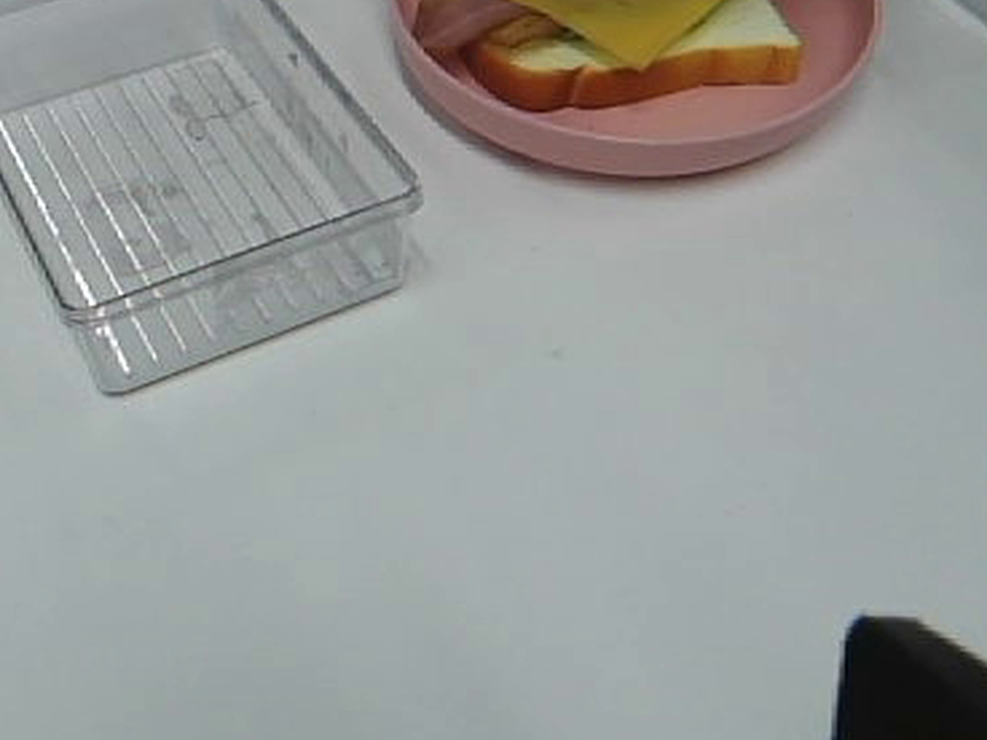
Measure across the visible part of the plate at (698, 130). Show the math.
True size ~ 20.6 cm
Opposite edges: (392, 17), (881, 17)
Size in the image = 881 - 392 = 489 px
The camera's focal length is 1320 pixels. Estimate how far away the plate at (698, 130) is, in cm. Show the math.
Distance = focal length * true size / size in the image = 1320 * 20.6 / 489 = 55.6 cm
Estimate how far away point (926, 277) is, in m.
0.499
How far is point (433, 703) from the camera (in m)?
0.387
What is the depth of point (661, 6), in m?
0.559
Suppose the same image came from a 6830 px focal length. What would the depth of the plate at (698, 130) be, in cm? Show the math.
Distance = focal length * true size / size in the image = 6830 * 20.6 / 489 = 287.7 cm
